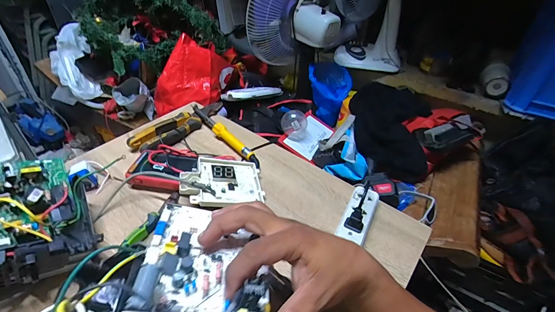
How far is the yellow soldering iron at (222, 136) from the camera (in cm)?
62.4
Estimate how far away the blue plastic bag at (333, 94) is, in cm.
122.5
